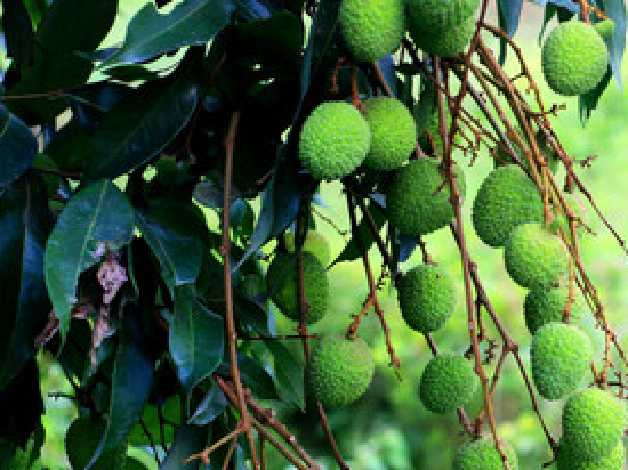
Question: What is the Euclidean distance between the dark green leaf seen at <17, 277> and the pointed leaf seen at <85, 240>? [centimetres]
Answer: Roughly 3.3 cm.

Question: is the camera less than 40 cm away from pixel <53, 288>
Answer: No.

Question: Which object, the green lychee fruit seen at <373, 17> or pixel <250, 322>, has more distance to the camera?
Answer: Pixel <250, 322>.

